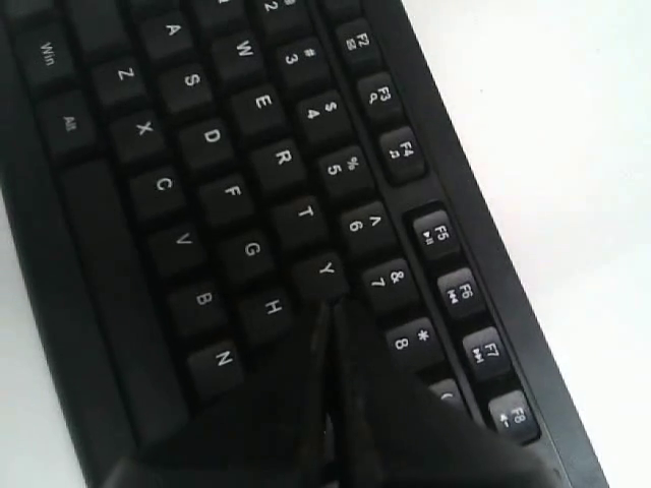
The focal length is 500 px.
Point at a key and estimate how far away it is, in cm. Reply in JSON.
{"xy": [68, 127], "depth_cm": 16.0}
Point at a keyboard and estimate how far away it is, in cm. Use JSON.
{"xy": [222, 165], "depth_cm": 15.9}
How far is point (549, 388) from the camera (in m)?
0.153
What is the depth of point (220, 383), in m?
0.150
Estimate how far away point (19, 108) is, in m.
0.163
